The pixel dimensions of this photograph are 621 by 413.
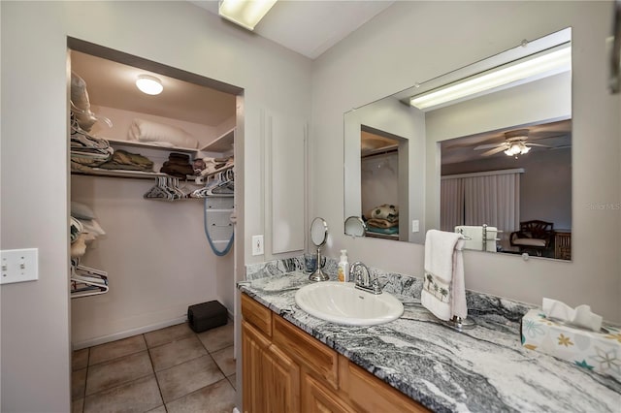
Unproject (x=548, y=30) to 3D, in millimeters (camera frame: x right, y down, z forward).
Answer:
(852, -630, 908)

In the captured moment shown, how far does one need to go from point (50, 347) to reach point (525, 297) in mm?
1862

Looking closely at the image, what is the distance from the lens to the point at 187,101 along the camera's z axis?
2.49m

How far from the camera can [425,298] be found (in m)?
1.08

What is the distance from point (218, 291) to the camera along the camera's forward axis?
10.3ft

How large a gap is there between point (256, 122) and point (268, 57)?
459mm

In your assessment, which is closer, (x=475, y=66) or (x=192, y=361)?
(x=475, y=66)

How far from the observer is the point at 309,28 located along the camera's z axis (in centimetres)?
157

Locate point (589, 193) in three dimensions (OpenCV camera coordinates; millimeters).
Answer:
(916, -43, 833)

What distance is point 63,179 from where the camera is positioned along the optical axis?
1.05m

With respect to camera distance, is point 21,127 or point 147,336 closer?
point 21,127

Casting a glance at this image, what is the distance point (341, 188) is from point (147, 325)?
102 inches

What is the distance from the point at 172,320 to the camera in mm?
2842

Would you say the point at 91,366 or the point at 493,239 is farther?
the point at 91,366

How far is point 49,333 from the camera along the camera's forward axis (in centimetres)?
102

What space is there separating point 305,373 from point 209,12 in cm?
190

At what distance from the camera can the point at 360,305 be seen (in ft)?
4.26

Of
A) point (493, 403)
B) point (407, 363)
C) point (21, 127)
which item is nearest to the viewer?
point (493, 403)

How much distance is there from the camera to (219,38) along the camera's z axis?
1477 mm

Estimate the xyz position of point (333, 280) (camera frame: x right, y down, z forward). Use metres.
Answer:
(0.14, 0.47, 1.59)

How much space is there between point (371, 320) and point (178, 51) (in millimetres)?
1612

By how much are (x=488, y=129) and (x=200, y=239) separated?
296 centimetres

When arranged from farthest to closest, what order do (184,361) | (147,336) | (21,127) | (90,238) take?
(147,336) → (184,361) → (90,238) → (21,127)
